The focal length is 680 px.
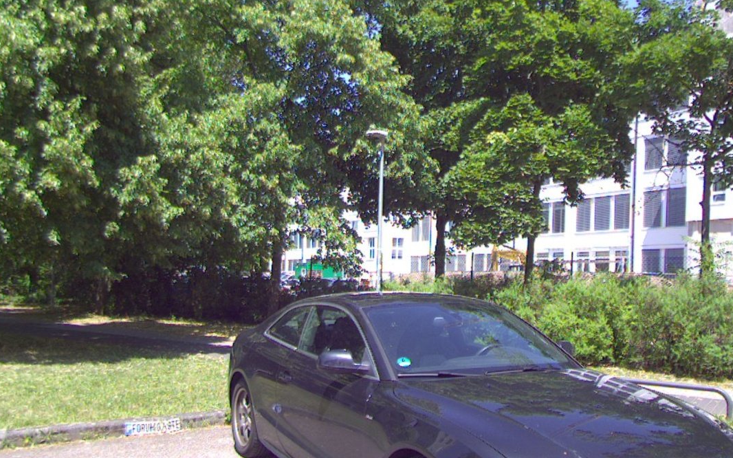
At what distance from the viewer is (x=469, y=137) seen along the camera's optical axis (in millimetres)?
15448

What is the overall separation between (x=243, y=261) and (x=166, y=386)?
15.4 m

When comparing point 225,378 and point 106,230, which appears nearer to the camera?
point 225,378

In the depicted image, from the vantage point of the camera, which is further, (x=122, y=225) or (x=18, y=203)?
(x=122, y=225)

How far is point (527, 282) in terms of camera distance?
47.1 feet

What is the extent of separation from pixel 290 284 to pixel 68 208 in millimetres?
10166

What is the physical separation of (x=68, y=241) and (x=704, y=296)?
10534 millimetres

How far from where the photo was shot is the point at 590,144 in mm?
13624

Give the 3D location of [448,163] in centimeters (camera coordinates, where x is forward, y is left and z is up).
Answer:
(1532, -183, 140)

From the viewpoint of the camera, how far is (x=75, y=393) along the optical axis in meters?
7.61

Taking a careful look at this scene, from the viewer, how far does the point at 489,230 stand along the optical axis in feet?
47.1

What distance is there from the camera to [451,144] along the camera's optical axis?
60.4 ft

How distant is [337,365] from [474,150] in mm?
11741

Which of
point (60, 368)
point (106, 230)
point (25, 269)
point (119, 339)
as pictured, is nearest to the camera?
point (60, 368)

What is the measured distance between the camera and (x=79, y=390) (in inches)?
303

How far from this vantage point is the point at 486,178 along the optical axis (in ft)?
47.3

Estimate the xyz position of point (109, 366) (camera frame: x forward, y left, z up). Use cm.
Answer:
(977, 376, -194)

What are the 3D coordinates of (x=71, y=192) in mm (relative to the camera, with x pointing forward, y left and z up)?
(10173, 4433, 508)

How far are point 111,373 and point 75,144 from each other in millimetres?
3633

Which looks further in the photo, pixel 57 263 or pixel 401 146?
pixel 57 263

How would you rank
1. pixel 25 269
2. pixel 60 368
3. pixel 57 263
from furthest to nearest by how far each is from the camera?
pixel 25 269, pixel 57 263, pixel 60 368

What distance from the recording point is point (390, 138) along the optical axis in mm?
15830

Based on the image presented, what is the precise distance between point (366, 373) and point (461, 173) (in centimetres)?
1117
